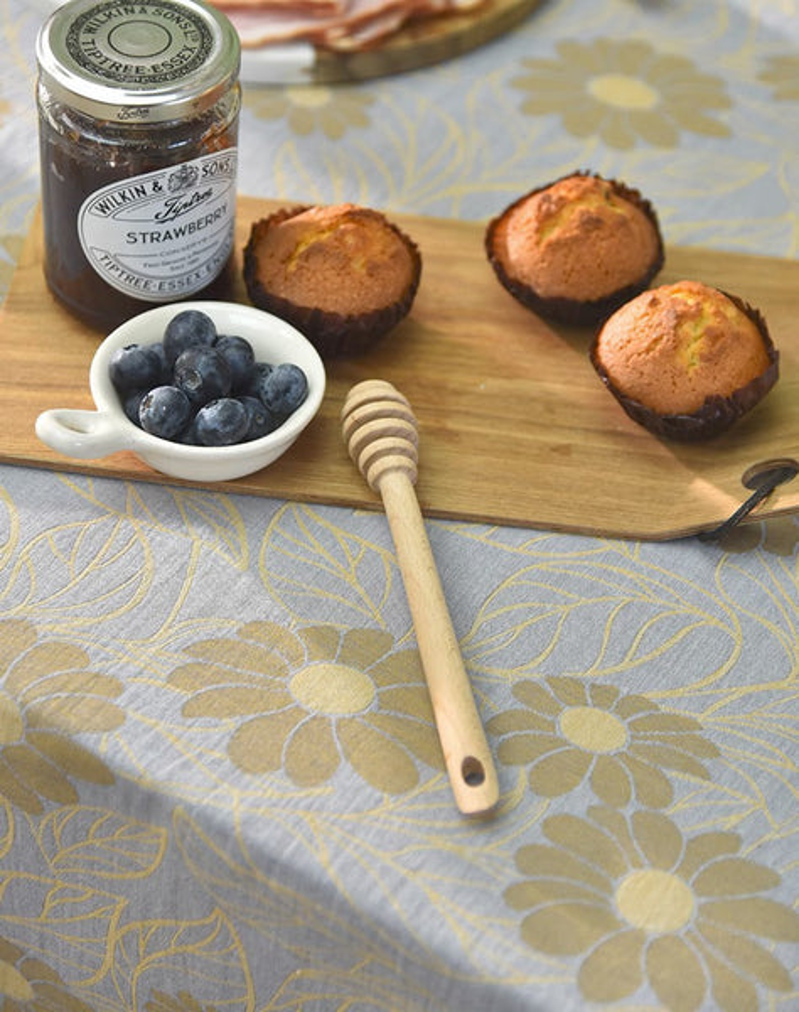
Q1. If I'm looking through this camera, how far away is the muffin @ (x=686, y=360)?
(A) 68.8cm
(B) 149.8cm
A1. (A)

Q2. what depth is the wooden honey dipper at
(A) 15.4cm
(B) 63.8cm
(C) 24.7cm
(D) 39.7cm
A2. (B)

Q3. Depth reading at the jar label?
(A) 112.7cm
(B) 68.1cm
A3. (B)

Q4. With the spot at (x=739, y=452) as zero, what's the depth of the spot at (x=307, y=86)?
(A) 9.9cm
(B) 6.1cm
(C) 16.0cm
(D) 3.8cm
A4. (C)

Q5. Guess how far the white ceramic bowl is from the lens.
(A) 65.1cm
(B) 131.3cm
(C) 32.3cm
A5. (A)

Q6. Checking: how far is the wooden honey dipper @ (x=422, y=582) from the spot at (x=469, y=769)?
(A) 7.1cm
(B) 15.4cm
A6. (A)

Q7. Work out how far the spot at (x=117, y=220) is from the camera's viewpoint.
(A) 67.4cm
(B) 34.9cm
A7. (A)

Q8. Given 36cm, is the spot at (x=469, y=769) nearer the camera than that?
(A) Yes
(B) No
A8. (B)

